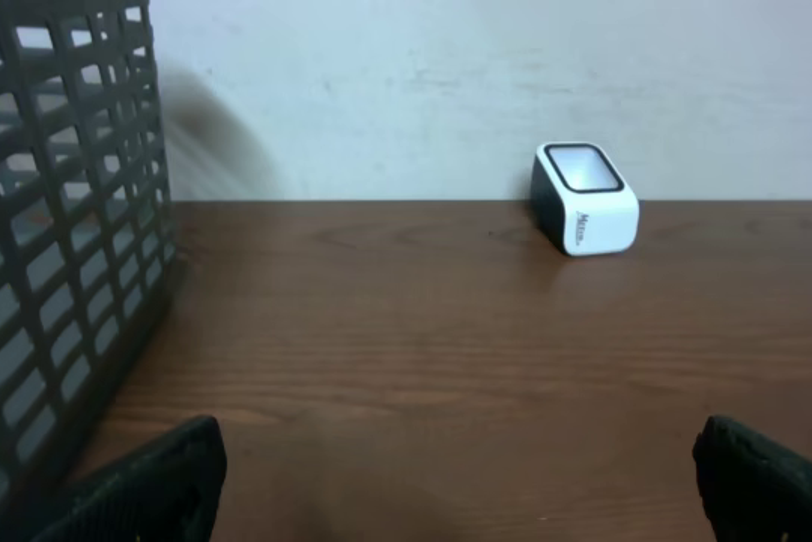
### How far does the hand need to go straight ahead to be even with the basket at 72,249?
16.4 cm

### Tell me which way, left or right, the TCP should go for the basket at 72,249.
left

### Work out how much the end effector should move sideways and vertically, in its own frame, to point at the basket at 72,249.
left: 20.3 cm; down: 2.9 cm

